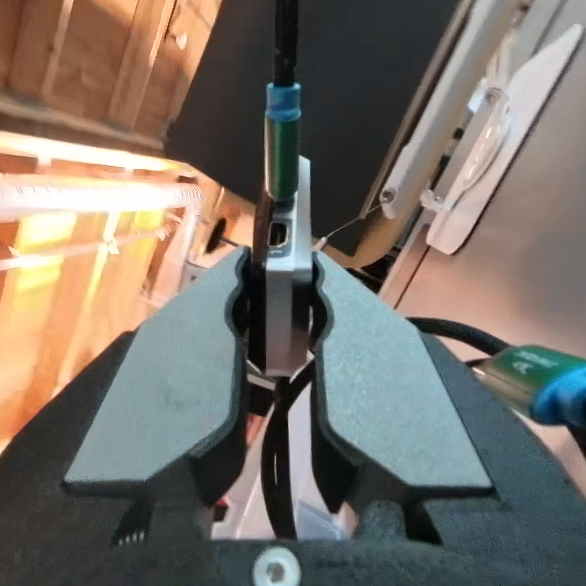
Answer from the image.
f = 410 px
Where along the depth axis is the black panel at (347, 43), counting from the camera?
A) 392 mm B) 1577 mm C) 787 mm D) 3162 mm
A
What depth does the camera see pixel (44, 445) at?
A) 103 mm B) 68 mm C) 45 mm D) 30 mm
B
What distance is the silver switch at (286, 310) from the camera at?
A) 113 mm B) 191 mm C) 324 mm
A
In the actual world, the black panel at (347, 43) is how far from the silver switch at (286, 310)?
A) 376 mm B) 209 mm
A
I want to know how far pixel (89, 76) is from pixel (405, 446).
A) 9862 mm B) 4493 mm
B
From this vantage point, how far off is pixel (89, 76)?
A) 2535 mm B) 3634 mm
B
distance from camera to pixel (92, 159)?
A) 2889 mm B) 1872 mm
A
